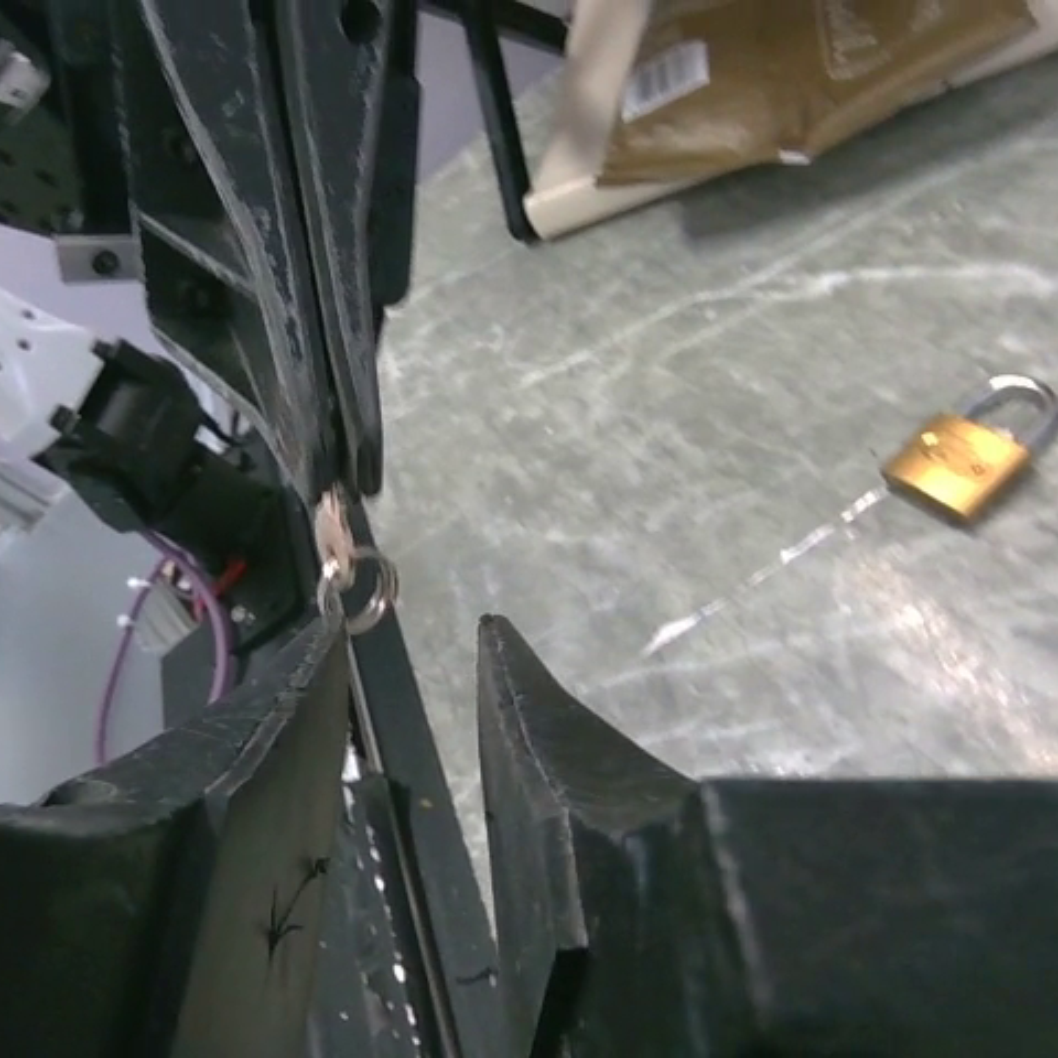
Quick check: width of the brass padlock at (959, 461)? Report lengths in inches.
Around 1.3 in
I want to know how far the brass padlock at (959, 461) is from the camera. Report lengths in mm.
Around 301 mm
